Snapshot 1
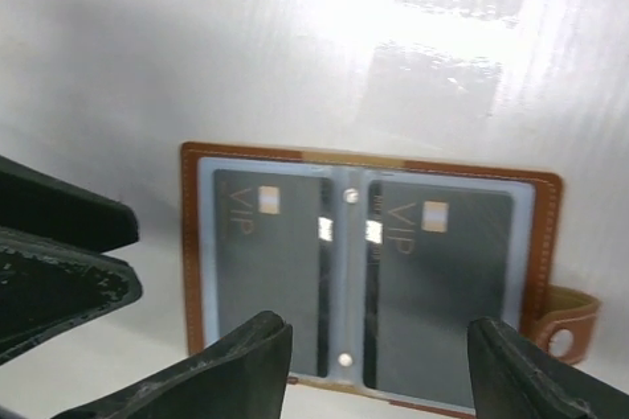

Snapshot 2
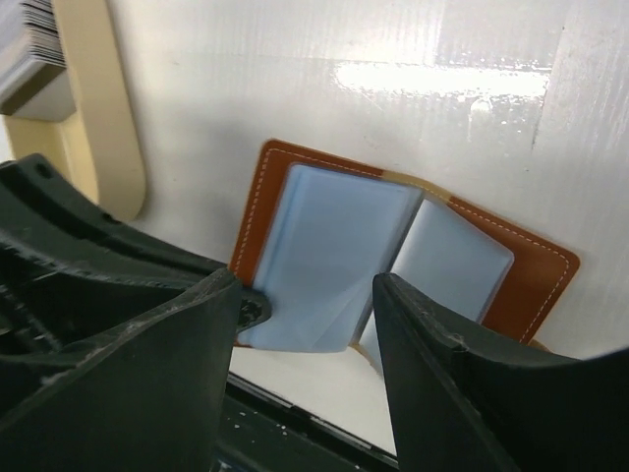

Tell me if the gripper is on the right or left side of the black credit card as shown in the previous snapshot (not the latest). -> left
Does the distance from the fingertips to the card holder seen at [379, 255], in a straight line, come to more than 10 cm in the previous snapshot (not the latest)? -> no
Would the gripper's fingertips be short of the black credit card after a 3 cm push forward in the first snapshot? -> yes
